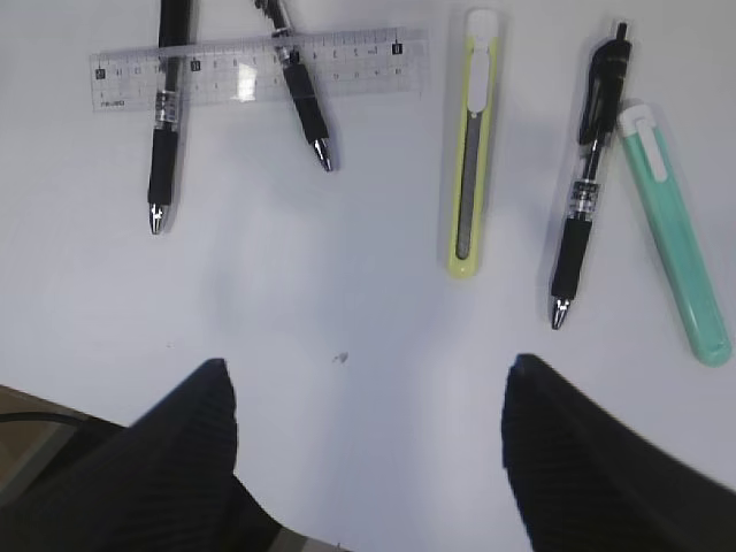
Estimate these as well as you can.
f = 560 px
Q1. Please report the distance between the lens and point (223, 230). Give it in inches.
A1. Point (223, 230) sits about 11.6 inches away.

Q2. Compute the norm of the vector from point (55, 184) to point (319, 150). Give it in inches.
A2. About 5.7 inches, straight-line.

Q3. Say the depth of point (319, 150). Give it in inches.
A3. I'd estimate 11.0 inches.

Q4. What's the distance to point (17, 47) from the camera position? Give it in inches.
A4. It's about 11.9 inches away.

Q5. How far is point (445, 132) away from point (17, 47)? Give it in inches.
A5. It's about 9.1 inches.

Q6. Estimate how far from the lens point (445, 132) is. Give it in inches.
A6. The camera is 11.0 inches from point (445, 132).

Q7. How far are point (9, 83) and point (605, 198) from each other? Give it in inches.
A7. The distance is about 12.4 inches.

